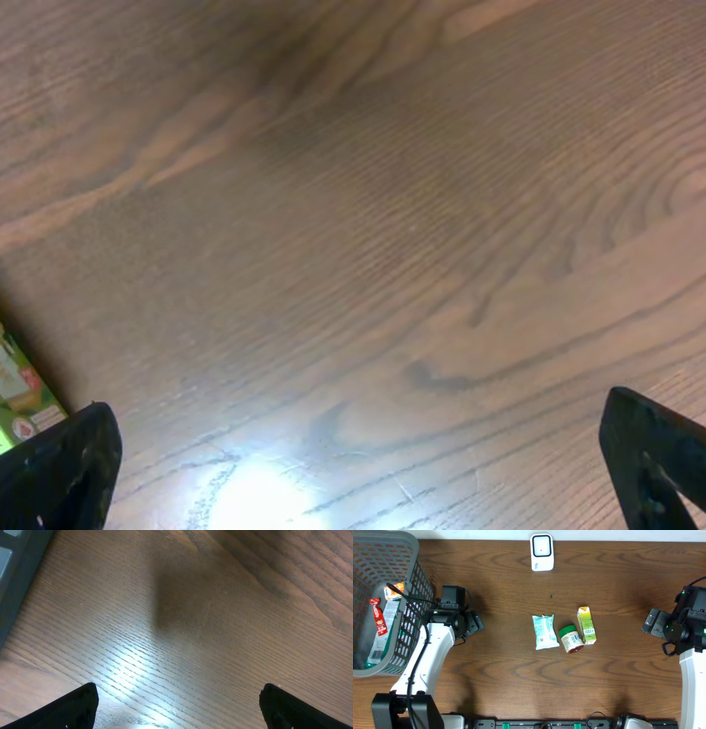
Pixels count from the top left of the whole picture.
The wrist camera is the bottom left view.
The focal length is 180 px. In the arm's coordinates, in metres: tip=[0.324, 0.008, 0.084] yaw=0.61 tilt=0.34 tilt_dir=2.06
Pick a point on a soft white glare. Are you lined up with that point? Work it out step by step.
Soft white glare: at (133, 670)
Spot straight below the gripper: (173, 650)
Error right in the picture ~ -0.043 m
Error up in the picture ~ -0.021 m
Picture right, in the arm's axes = (cos(yaw), sin(yaw)) = (cos(0.61), sin(0.61)) = (0.820, 0.573)
Picture up, in the arm's axes = (-sin(yaw), cos(yaw)) = (-0.573, 0.820)
Move = error right * picture right + error up * picture up = -0.043 * (0.820, 0.573) + (-0.021) * (-0.573, 0.820) = (-0.023, -0.042) m
Target = tip + move = (0.324, 0.008) + (-0.023, -0.042) = (0.301, -0.034) m
Distance to move = sqrt((-0.023)**2 + (-0.042)**2) = 0.048 m
Lined up (within 0.02 m)? 0.048 >= 0.02, so no
